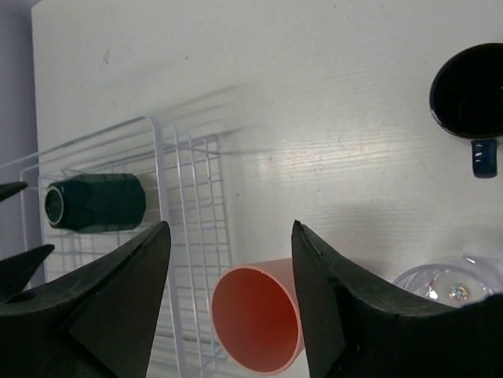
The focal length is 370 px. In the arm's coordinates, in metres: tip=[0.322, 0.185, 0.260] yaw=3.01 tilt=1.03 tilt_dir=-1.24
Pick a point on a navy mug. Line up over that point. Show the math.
Navy mug: at (482, 90)
Spot straight below the gripper: (396, 207)
Error right in the picture: about 0.070 m
Error up in the picture: about 0.098 m
Picture right, in the arm's axes = (cos(yaw), sin(yaw)) = (cos(3.01), sin(3.01)) = (-0.991, 0.131)
Picture up, in the arm's axes = (-sin(yaw), cos(yaw)) = (-0.131, -0.991)
Move = error right * picture right + error up * picture up = 0.070 * (-0.991, 0.131) + 0.098 * (-0.131, -0.991) = (-0.082, -0.088) m
Goal = tip + move = (0.322, 0.185) + (-0.082, -0.088) = (0.240, 0.097) m
Length of the move = sqrt((-0.082)^2 + (-0.088)^2) = 0.120 m
Lined up before the move (within 0.02 m)? 0.120 >= 0.02, so no
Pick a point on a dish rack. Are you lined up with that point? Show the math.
Dish rack: at (175, 166)
Spot straight below the gripper: (396, 207)
Error right in the picture: about -0.295 m
Error up in the picture: about 0.049 m
Picture right, in the arm's axes = (cos(yaw), sin(yaw)) = (cos(3.01), sin(3.01)) = (-0.991, 0.131)
Picture up, in the arm's axes = (-sin(yaw), cos(yaw)) = (-0.131, -0.991)
Move = error right * picture right + error up * picture up = -0.295 * (-0.991, 0.131) + 0.049 * (-0.131, -0.991) = (0.286, -0.087) m
Goal = tip + move = (0.322, 0.185) + (0.286, -0.087) = (0.608, 0.098) m
Length of the move = sqrt(0.286^2 + (-0.087)^2) = 0.299 m
Lined up (within 0.02 m)? 0.299 >= 0.02, so no
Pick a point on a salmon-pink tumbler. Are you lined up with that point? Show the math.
Salmon-pink tumbler: at (256, 320)
Spot straight below the gripper: (396, 207)
Error right in the picture: about -0.101 m
Error up in the picture: about -0.104 m
Picture right, in the arm's axes = (cos(yaw), sin(yaw)) = (cos(3.01), sin(3.01)) = (-0.991, 0.131)
Picture up, in the arm's axes = (-sin(yaw), cos(yaw)) = (-0.131, -0.991)
Move = error right * picture right + error up * picture up = -0.101 * (-0.991, 0.131) + (-0.104) * (-0.131, -0.991) = (0.114, 0.090) m
Goal = tip + move = (0.322, 0.185) + (0.114, 0.090) = (0.436, 0.275) m
Length of the move = sqrt(0.114^2 + 0.090^2) = 0.145 m
Lined up (within 0.02 m)? 0.145 >= 0.02, so no
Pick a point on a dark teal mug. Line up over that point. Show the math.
Dark teal mug: at (96, 202)
Spot straight below the gripper: (396, 207)
Error right in the picture: about -0.333 m
Error up in the picture: about -0.001 m
Picture right, in the arm's axes = (cos(yaw), sin(yaw)) = (cos(3.01), sin(3.01)) = (-0.991, 0.131)
Picture up, in the arm's axes = (-sin(yaw), cos(yaw)) = (-0.131, -0.991)
Move = error right * picture right + error up * picture up = -0.333 * (-0.991, 0.131) + (-0.001) * (-0.131, -0.991) = (0.330, -0.043) m
Goal = tip + move = (0.322, 0.185) + (0.330, -0.043) = (0.652, 0.142) m
Length of the move = sqrt(0.330^2 + (-0.043)^2) = 0.333 m
Lined up before the move (within 0.02 m)? 0.333 >= 0.02, so no
